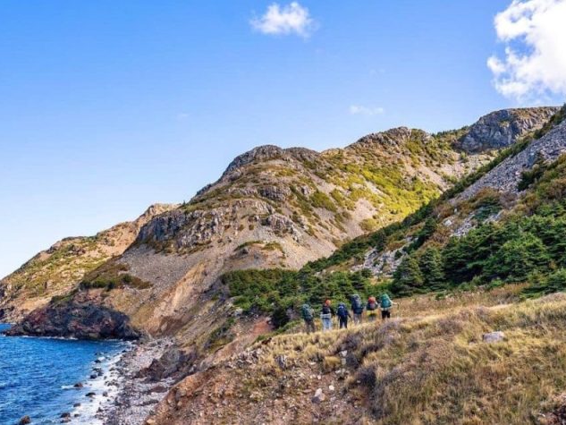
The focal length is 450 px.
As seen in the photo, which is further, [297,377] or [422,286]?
[422,286]

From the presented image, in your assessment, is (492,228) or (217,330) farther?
(217,330)

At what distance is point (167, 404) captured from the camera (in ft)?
75.0

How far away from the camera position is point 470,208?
4654 centimetres

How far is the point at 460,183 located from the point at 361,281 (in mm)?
28182

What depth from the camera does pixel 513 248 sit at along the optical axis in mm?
29156

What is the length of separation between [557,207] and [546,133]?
932 inches

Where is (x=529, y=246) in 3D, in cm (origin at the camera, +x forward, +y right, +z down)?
(2871, 1618, 223)

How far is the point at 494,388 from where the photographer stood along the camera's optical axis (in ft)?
43.1

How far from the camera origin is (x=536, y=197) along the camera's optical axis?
3810 centimetres

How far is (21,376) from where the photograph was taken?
5460cm

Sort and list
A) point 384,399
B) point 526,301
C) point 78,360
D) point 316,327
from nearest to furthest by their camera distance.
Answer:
point 384,399 < point 526,301 < point 316,327 < point 78,360

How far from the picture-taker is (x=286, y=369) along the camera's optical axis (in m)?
20.9

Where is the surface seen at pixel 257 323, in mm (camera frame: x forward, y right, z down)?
(44933, -2526, 10965)

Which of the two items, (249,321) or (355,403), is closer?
(355,403)

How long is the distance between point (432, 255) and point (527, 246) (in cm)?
886

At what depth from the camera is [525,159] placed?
49836 mm

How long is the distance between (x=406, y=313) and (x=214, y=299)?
57699 millimetres

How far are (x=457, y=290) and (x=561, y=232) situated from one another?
7.80m

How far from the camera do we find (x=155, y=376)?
48146 millimetres

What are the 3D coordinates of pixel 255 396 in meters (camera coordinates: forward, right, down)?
(20.18, -1.21, 8.18)

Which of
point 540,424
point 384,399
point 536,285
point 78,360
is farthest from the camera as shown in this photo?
point 78,360

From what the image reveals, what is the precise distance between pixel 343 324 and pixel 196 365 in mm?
21650
